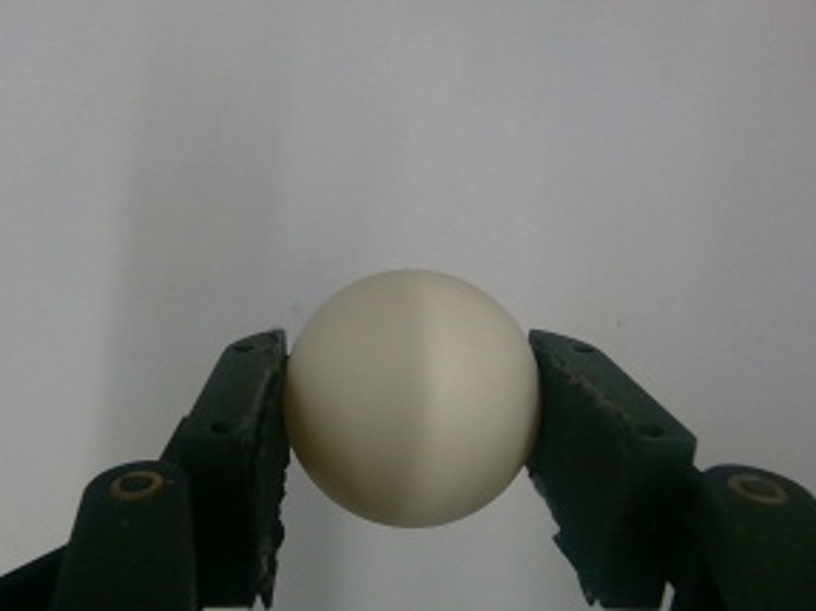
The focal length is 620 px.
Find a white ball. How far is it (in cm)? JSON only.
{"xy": [413, 396], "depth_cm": 7.5}
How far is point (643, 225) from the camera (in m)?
0.236
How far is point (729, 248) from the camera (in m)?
0.230
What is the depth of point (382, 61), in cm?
26.0
